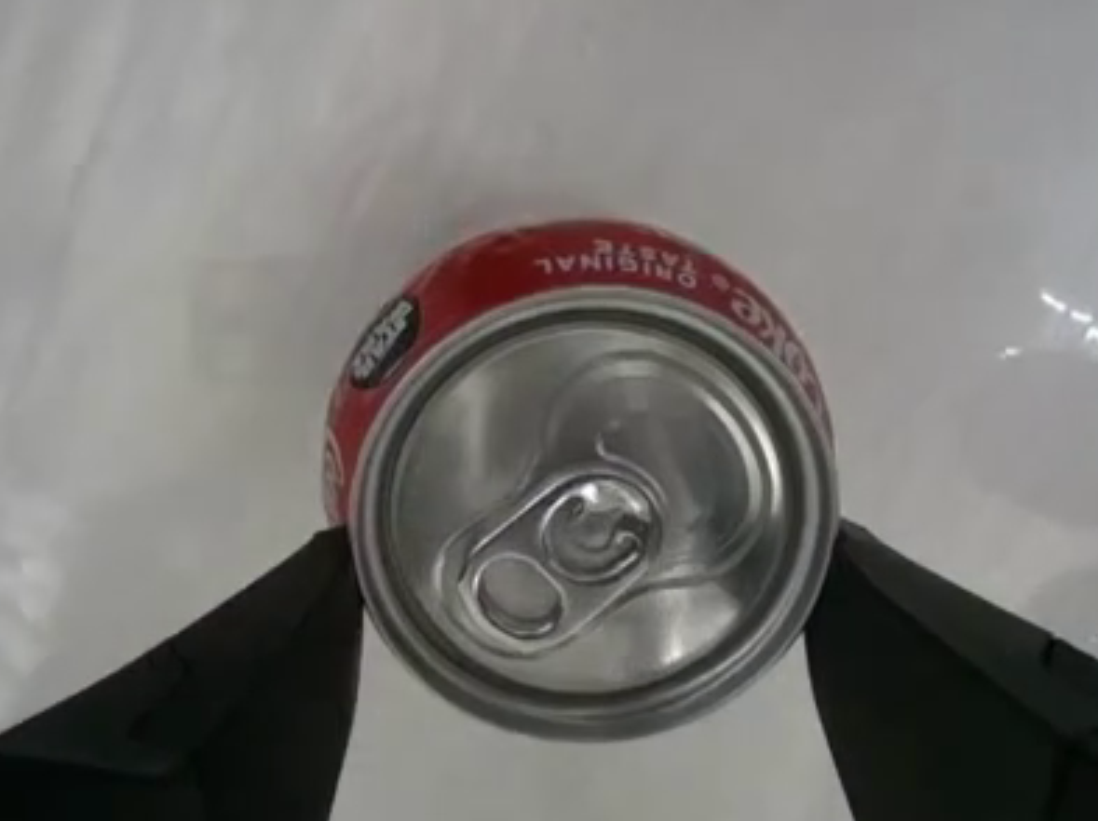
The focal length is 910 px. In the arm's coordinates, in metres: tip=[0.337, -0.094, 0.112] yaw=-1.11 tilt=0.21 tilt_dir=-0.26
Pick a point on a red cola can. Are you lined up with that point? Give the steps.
Red cola can: at (588, 467)
Spot straight below the gripper: (560, 567)
Gap right in the picture ≈ 0.000 m
Gap up in the picture ≈ 0.016 m
Picture right, in the arm's axes = (cos(yaw), sin(yaw)) = (cos(-1.11), sin(-1.11)) = (0.445, -0.896)
Picture up, in the arm's axes = (-sin(yaw), cos(yaw)) = (0.896, 0.445)
Move = gap right × picture right + gap up × picture up = 0.000 × (0.445, -0.896) + 0.016 × (0.896, 0.445) = (0.014, 0.007) m
Goal = tip + move = (0.337, -0.094) + (0.014, 0.007) = (0.351, -0.087) m
Distance to move = √(0.014² + 0.007²) = 0.016 m
Lined up (within 0.02 m)? 0.016 < 0.02, so yes
